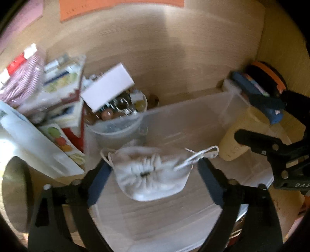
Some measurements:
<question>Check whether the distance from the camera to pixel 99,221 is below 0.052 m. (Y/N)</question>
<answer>N</answer>
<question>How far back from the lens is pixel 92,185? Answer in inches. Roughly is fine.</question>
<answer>3 in</answer>
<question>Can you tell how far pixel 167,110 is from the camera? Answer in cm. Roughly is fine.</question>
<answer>16 cm</answer>
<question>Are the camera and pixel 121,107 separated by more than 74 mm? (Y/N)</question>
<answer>Y</answer>
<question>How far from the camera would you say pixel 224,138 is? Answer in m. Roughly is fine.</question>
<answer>0.16 m</answer>
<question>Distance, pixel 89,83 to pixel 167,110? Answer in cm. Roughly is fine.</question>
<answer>12 cm</answer>
